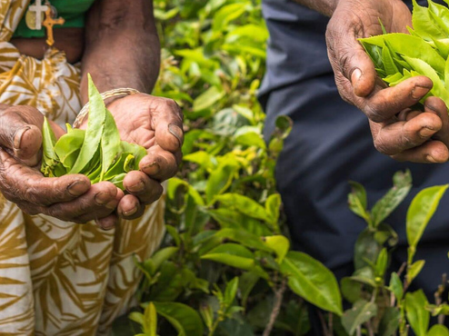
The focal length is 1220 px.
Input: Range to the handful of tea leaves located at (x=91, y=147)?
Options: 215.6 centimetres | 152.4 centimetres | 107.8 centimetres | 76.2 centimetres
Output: 107.8 centimetres
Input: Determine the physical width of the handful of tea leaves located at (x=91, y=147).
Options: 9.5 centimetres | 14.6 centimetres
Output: 9.5 centimetres
